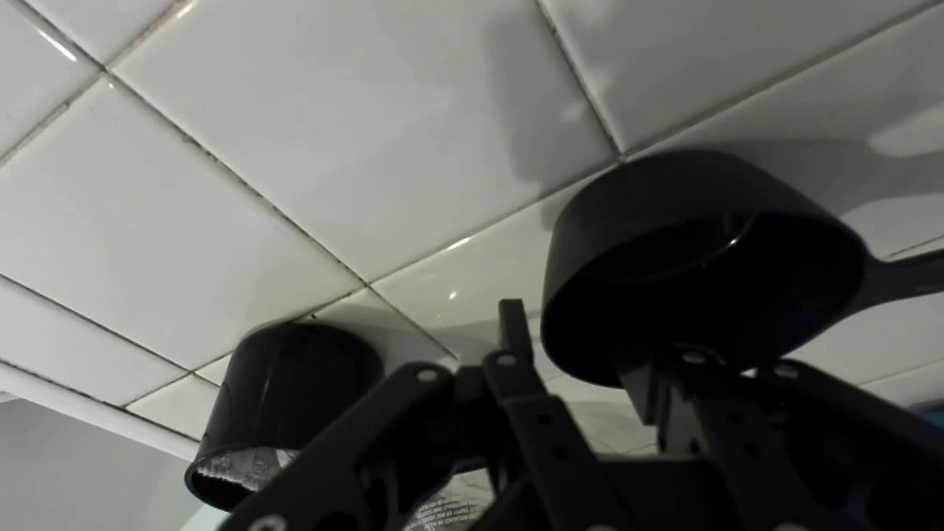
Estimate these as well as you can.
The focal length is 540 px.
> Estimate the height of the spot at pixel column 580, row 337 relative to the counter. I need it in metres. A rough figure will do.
Its height is 0.04 m.
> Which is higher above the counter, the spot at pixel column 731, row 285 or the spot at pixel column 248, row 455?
It's the spot at pixel column 248, row 455.
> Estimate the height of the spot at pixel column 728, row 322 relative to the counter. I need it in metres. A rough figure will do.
It's 0.04 m up.
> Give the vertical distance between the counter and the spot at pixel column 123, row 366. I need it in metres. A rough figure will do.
Its height is 0.00 m.
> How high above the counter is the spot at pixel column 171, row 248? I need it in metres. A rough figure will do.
It's 0.00 m up.
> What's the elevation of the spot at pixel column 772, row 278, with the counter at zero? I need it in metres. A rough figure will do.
Its height is 0.03 m.
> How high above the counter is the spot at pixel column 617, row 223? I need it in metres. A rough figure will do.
It's 0.04 m up.
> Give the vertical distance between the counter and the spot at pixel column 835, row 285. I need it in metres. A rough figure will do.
Its height is 0.05 m.
